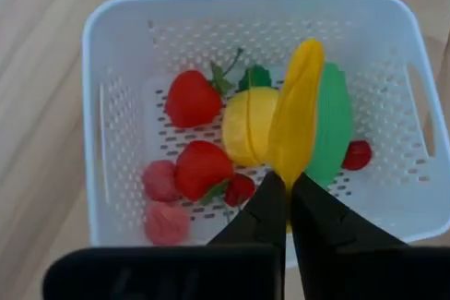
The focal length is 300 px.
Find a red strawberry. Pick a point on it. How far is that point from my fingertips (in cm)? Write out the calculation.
Where the fingertips would meet: at (286, 188), depth: about 11.0 cm
Red strawberry: at (204, 162), depth: about 20.9 cm
Forward = object depth - fingertip depth = 20.9 - 11.0 = 9.9 cm
Right of the fingertips: about -4.8 cm
Down from the fingertips: about -0.1 cm
Straight-line distance = sqrt(forward^2 + right^2 + down^2) = sqrt(9.9^2 + (-4.8)^2 + (-0.1)^2) = 11.0 cm
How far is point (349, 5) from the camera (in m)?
0.199
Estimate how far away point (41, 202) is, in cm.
21.5
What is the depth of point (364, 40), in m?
0.221
